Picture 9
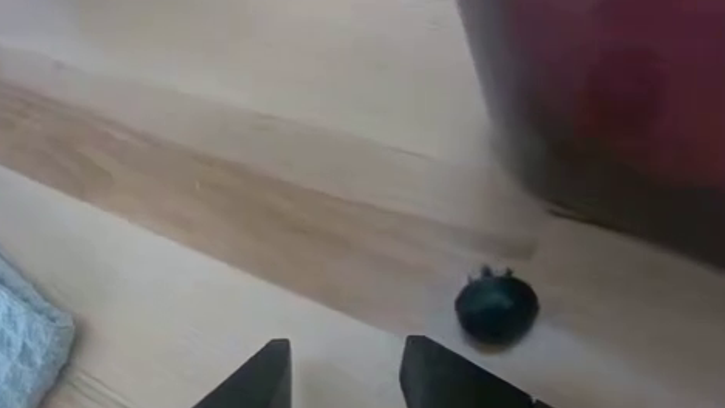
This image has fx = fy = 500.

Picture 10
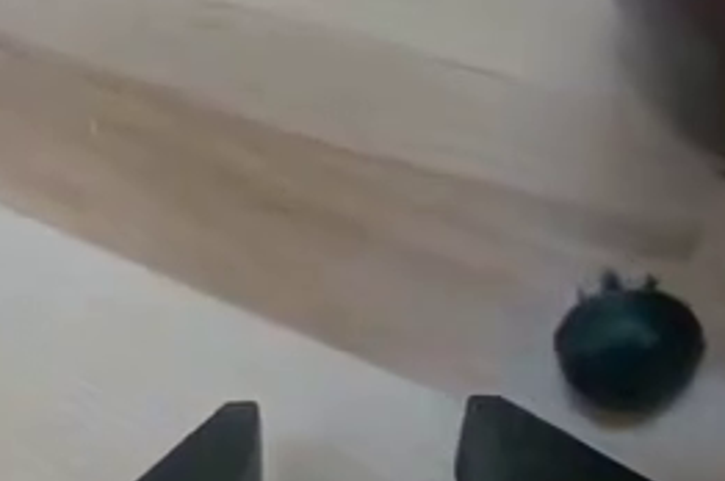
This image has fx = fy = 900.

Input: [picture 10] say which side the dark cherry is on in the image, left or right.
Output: Right
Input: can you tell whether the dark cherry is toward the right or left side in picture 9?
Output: Right
